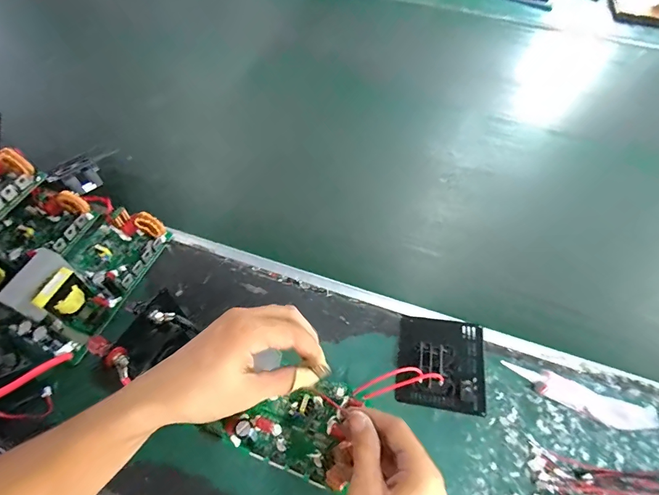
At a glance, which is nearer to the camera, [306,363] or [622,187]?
[306,363]

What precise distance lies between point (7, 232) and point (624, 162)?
1767mm

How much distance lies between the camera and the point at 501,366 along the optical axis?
42.8cm

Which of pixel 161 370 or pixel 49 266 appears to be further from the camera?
pixel 49 266

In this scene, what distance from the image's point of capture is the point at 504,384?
41.8cm

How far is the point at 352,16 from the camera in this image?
0.994 m

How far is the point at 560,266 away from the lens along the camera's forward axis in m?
1.550

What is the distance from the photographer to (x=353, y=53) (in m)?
1.107

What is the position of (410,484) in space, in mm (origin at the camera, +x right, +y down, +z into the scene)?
(54, 159, 258)

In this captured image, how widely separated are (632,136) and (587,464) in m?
1.376

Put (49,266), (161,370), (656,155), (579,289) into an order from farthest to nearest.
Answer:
(579,289) > (656,155) > (49,266) > (161,370)

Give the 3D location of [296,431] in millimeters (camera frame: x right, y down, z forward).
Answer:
(-34, 182, 374)

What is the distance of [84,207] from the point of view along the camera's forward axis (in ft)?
1.609

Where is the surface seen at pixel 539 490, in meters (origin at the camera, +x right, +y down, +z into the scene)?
(0.193, 0.225, 0.364)

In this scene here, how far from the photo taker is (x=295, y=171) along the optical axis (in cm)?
140.7

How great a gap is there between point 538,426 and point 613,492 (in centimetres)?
7.5

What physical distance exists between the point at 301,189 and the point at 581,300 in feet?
3.876

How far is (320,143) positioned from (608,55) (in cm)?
91.4

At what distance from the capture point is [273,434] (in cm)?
36.9

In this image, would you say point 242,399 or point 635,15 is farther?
point 635,15

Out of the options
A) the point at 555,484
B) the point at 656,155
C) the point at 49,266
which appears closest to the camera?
the point at 555,484

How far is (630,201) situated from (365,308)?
148.4cm

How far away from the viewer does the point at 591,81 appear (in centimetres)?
127.1
